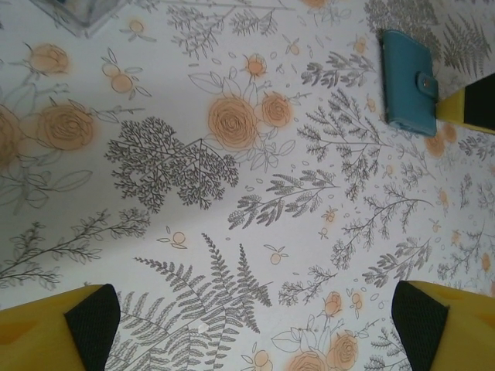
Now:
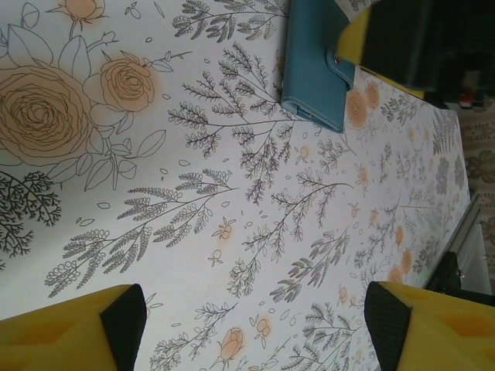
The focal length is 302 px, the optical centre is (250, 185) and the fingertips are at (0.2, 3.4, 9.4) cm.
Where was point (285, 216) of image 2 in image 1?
[374, 215]
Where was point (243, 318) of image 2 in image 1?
[341, 286]
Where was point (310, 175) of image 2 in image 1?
[394, 188]
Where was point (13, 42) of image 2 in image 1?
[225, 85]
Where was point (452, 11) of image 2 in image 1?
out of view
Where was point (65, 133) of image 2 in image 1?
[243, 135]
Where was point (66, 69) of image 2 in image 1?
[246, 100]
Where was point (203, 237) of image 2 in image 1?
[315, 216]
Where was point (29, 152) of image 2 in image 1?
[226, 143]
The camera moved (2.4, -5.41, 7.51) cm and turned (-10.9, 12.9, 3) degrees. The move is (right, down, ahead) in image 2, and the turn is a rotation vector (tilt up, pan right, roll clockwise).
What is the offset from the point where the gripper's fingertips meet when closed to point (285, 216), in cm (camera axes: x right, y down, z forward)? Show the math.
Same point in image 1: (374, 215)
Lens distortion: small
Corrected for the turn = (374, 215) rotated by (10.9, -12.9, -3) degrees = (300, 153)
Shift in y = 153 - 216 = -63 px
Pixels from centre = 153 - 185 = -32 px
Depth = (focal length * move down - pixels from centre * move ahead) / shift = (302 * (-5.41) - (-32) * 7.51) / (-63) = (-1633.82 - (-240.32)) / (-63) = -1393.5 / (-63) = 22.1 cm
Right of the camera = (x - centre x) * depth / focal length = (285 - 250) * 22.1 / 302 = 2.6 cm
Down from the camera = (y - centre y) * depth / focal length = (216 - 185) * 22.1 / 302 = 2.3 cm
From the fingertips = (right, down, depth) - fingertips = (2.6, 2.3, 22.1) - (0.2, 3.4, 9.4) = (2.4, -1.1, 12.7) cm
Between the fingers? no
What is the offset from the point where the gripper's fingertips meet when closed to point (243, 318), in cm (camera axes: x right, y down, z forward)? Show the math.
Same point in image 1: (341, 286)
Lens distortion: small
Corrected for the turn = (341, 286) rotated by (10.9, -12.9, -3) degrees = (271, 220)
Shift in y = 220 - 318 = -98 px
Pixels from centre = 220 - 185 = 35 px
Depth = (focal length * move down - pixels from centre * move ahead) / shift = (302 * (-5.41) - 35 * 7.51) / (-98) = (-1633.82 - 262.85) / (-98) = -1896.67 / (-98) = 19.4 cm
Right of the camera = (x - centre x) * depth / focal length = (243 - 250) * 19.4 / 302 = -0.4 cm
Down from the camera = (y - centre y) * depth / focal length = (318 - 185) * 19.4 / 302 = 8.5 cm
From the fingertips = (right, down, depth) - fingertips = (-0.4, 8.5, 19.4) - (0.2, 3.4, 9.4) = (-0.6, 5.1, 10.0) cm
Between the fingers? no
